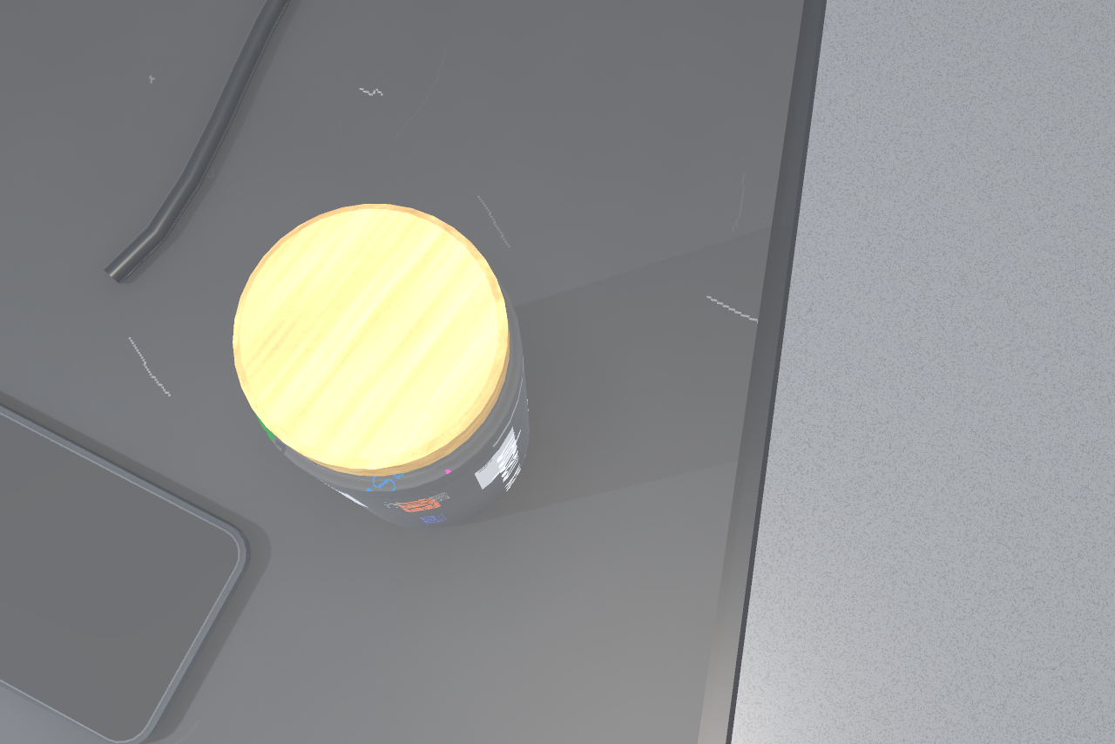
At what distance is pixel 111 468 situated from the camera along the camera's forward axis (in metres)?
0.339

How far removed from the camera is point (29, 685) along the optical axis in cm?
32.3

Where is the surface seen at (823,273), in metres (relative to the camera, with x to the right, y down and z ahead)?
(0.256, -0.095, 1.053)

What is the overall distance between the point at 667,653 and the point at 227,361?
0.168m

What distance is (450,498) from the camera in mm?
278

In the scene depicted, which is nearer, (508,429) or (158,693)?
(508,429)

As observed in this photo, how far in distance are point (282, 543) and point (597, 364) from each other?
11.4cm

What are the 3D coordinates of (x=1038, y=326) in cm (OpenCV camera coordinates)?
(45.9, -4.4, 104.3)

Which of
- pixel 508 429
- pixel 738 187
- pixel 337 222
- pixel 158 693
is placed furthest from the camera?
pixel 738 187

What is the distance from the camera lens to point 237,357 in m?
0.228

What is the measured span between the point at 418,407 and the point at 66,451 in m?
0.169

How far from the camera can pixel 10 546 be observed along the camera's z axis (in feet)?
1.091

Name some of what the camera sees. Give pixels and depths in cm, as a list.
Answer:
- jar (387, 363): 22.7 cm

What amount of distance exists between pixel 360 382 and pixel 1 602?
0.579 ft

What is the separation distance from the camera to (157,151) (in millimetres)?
371

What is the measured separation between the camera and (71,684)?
324 millimetres

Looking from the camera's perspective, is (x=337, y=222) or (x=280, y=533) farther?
(x=280, y=533)

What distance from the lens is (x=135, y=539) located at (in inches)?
13.12
